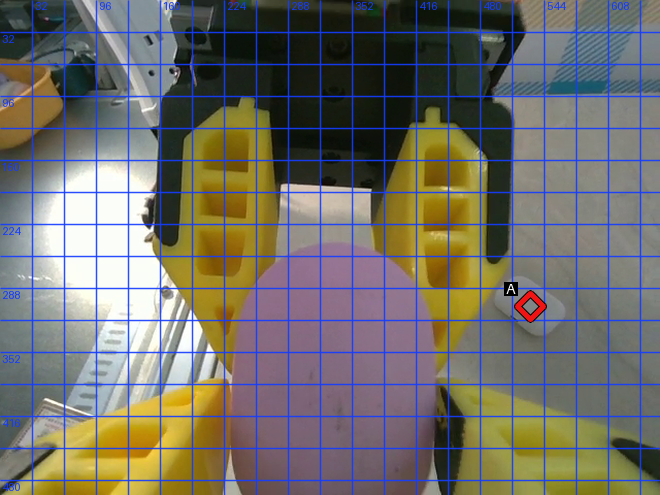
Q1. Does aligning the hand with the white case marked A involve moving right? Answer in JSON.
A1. {"result": true}

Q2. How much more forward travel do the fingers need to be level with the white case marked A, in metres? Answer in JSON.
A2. {"result_m": 0.250}

